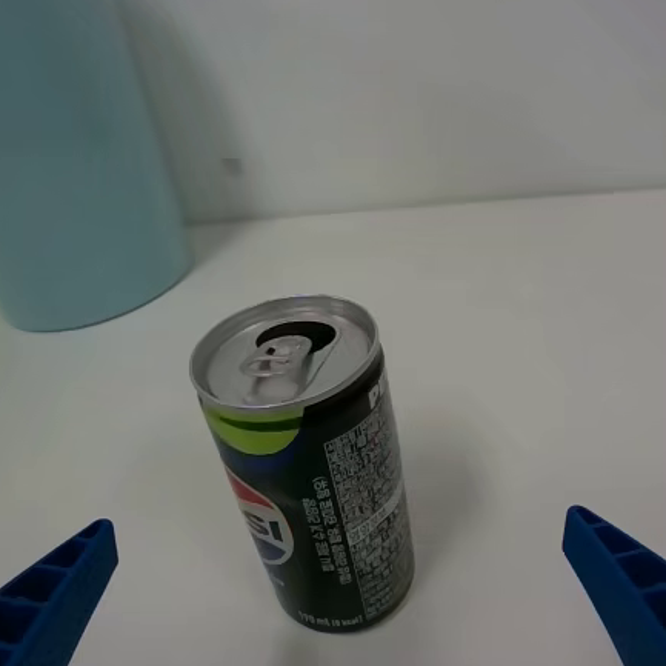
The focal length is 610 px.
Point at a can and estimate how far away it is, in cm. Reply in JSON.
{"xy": [311, 463], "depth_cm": 15.7}
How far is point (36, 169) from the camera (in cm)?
36.0
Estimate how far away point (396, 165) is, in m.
0.479
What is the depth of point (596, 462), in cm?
24.5
